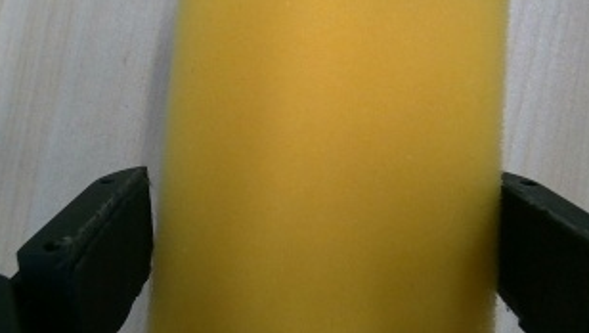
Of point (559, 142) and point (130, 326), the more remote from the camera is point (559, 142).
The bench @ (12, 79) is at a depth of 0.114 meters.
In the real scene, point (65, 96) and point (106, 249) are separated by 0.065 meters, point to point.
In this image, the depth of point (21, 104) is roughly 0.114 meters.
